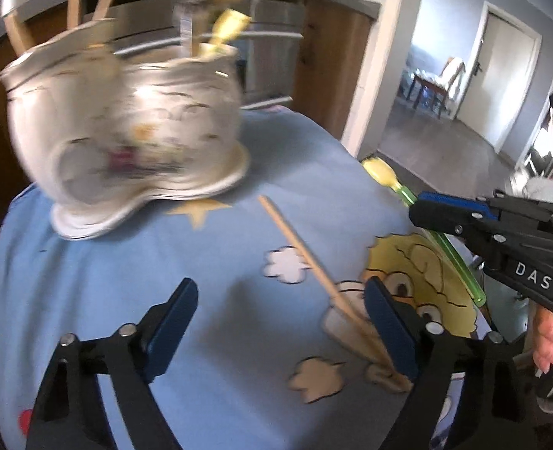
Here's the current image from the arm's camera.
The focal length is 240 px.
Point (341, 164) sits 24.6 centimetres from the camera.
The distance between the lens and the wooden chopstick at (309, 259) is 16.7 centimetres.
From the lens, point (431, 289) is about 15.6 centimetres away.
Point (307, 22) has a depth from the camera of 52.4 centimetres.
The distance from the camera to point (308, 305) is 14.5 centimetres.
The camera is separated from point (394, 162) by 128.3 centimetres.
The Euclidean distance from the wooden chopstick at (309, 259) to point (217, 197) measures 9.3 centimetres.
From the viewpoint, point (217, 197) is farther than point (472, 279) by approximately 7.7 centimetres.
